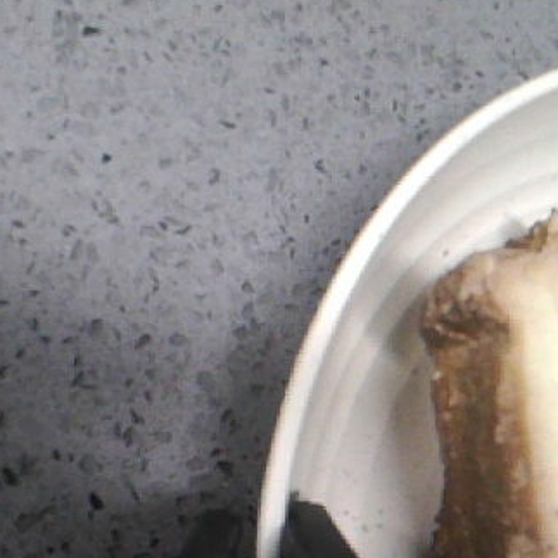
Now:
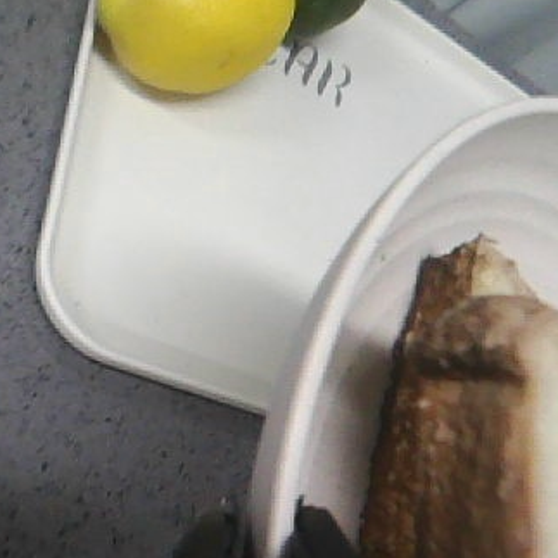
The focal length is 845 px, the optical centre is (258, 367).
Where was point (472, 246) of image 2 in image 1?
moved
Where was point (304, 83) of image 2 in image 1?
out of view
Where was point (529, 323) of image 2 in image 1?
moved
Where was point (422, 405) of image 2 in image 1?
moved
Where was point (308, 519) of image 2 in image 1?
on the gripper
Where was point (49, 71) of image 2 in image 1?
out of view
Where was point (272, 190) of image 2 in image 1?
out of view
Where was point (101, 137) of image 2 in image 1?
out of view
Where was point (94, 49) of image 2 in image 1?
out of view
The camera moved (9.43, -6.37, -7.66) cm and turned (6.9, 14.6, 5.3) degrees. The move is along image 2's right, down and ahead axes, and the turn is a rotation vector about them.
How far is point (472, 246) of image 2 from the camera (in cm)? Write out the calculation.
In image 1: it moved, so can't triangulate
Estimated depth: about 15.7 cm
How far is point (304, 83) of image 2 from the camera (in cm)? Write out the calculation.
In image 1: out of view, so can't triangulate
Estimated depth: about 43.1 cm
